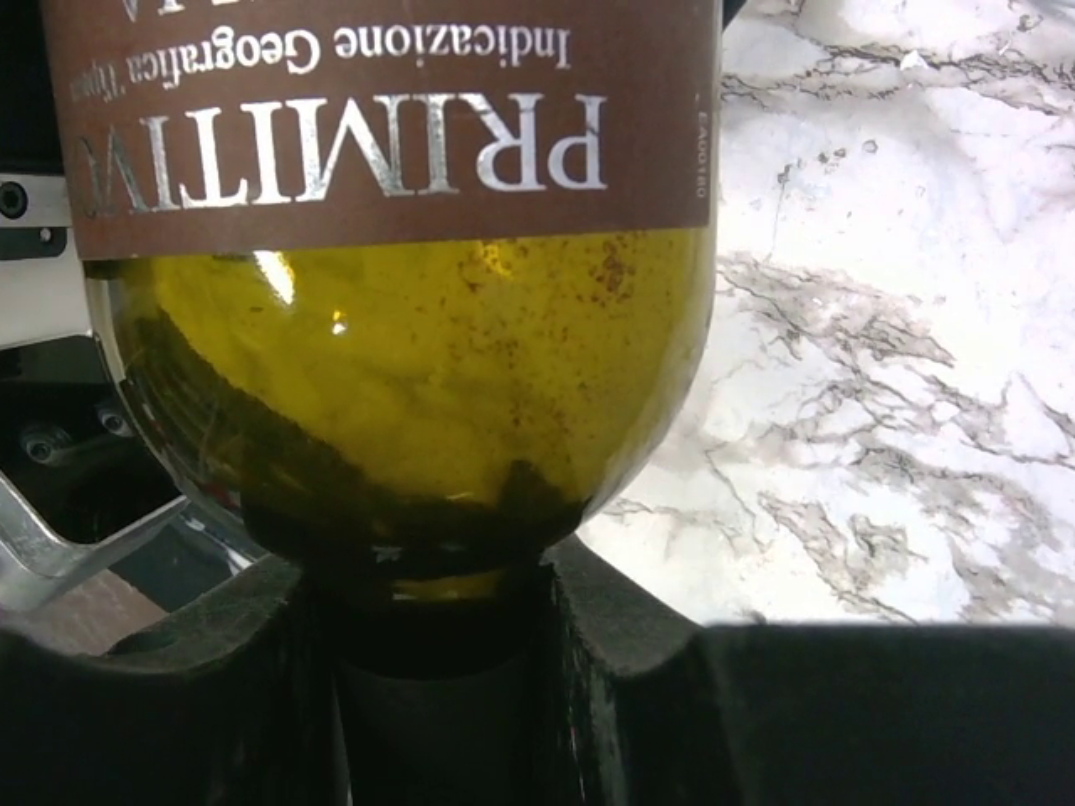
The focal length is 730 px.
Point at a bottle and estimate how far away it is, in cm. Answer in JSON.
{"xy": [392, 185], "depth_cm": 6.6}
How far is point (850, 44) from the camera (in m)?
0.31
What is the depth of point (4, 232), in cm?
11.5
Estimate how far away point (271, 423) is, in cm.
7.3
